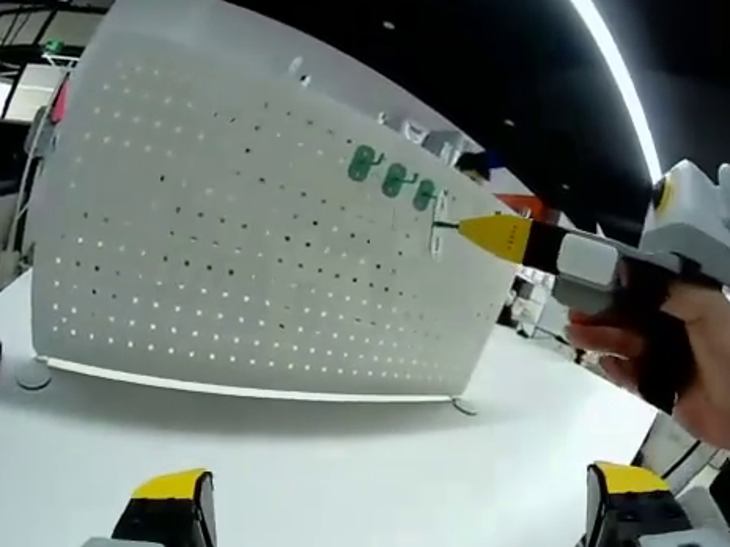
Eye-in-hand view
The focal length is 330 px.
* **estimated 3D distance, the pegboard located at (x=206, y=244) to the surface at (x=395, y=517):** 337 mm.
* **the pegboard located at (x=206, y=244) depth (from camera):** 325 mm.
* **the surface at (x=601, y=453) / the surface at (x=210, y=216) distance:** 835 mm.
